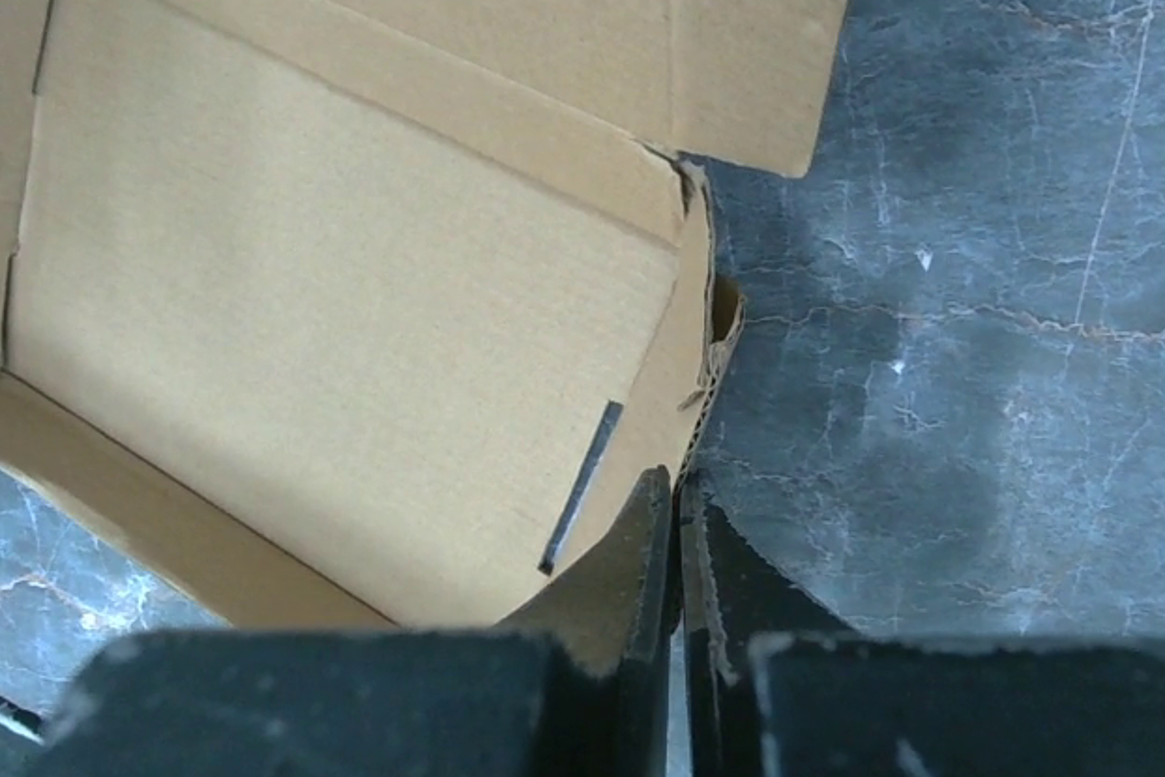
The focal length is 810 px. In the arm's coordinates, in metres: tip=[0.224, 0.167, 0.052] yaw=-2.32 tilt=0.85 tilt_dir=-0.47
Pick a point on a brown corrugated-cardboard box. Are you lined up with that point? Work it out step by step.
Brown corrugated-cardboard box: pixel (311, 296)
Where the gripper would land if it went straight down: (735, 450)
Gap right in the image: about -0.114 m
Gap up in the image: about 0.037 m
Image right, in the arm's axes = (cos(yaw), sin(yaw)) = (cos(-2.32), sin(-2.32)) = (-0.681, -0.732)
Image up, in the arm's axes = (-sin(yaw), cos(yaw)) = (0.732, -0.681)
Move = gap right * image right + gap up * image up = -0.114 * (-0.681, -0.732) + 0.037 * (0.732, -0.681) = (0.105, 0.058) m
Goal = tip + move = (0.224, 0.167) + (0.105, 0.058) = (0.329, 0.225) m
Length of the move = sqrt(0.105^2 + 0.058^2) = 0.120 m
Lined up (within 0.02 m)? 0.120 >= 0.02, so no
